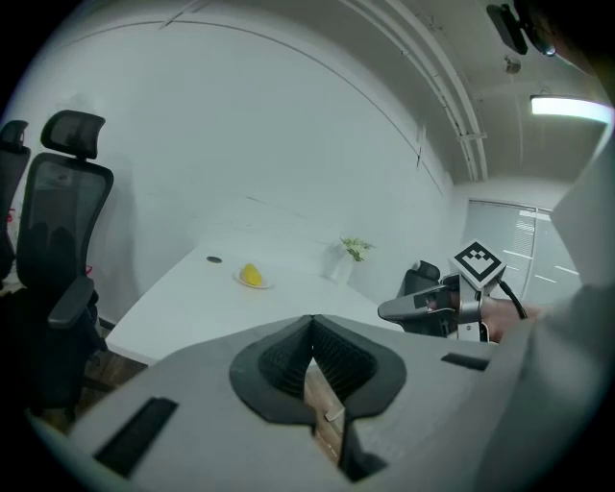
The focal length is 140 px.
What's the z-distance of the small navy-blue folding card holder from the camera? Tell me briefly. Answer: I can't find the small navy-blue folding card holder in this picture.
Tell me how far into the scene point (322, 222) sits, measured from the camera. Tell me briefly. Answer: Along the camera's viewing axis, point (322, 222) is 91.3 cm out.
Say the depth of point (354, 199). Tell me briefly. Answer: The z-distance from the camera to point (354, 199) is 98.1 cm.
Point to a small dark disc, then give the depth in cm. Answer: (212, 259), 57.3 cm
